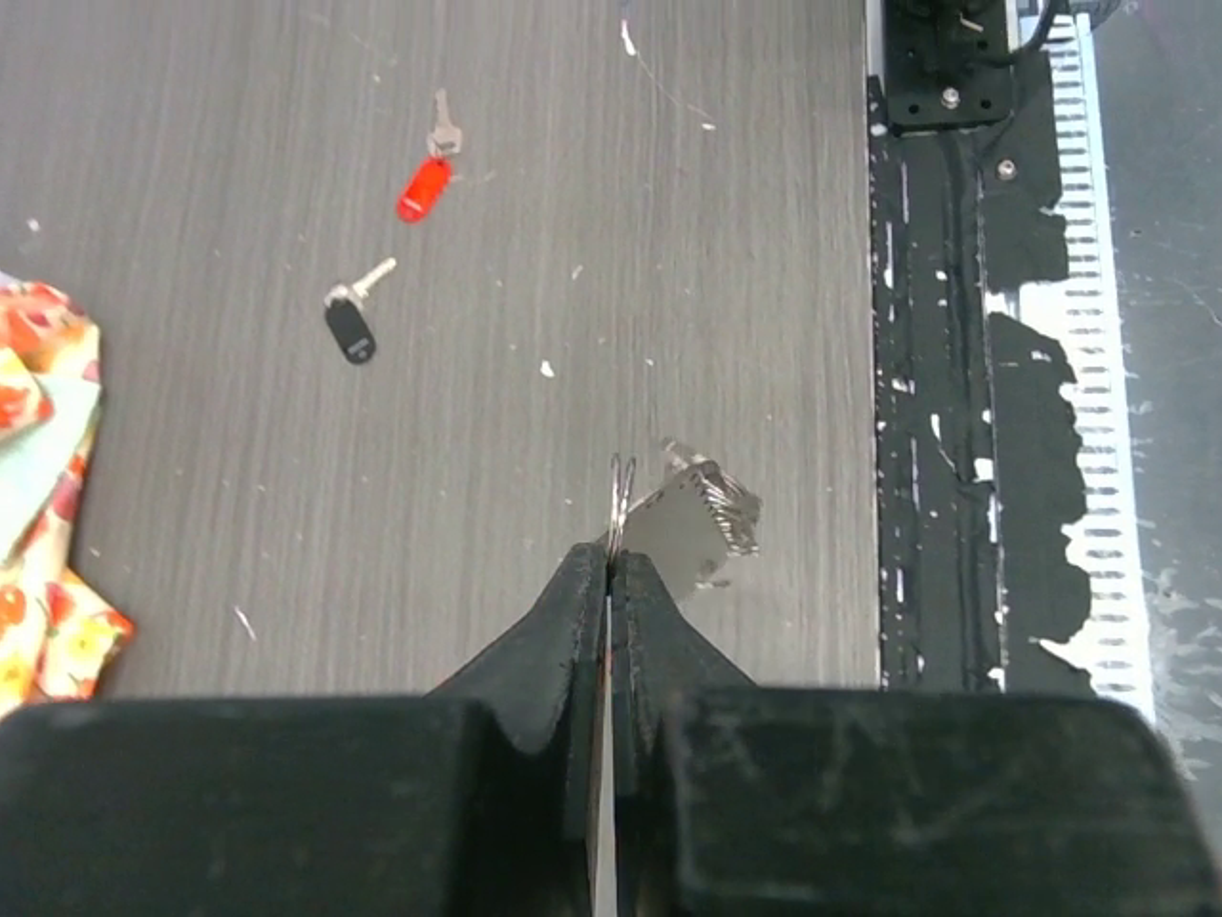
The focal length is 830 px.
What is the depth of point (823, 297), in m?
0.478
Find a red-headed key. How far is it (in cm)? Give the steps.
Position in the image: (430, 180)
Edges: (406, 220), (442, 159)
Apparent size = sqrt((442 - 406)^2 + (220 - 159)^2) = 71 px
Actual size ≈ 4.8 cm
Depth = focal length * actual size / apparent size = 830 * 4.8 / 71 = 56.1 cm
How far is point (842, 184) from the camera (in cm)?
49.1
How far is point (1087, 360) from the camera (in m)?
0.441
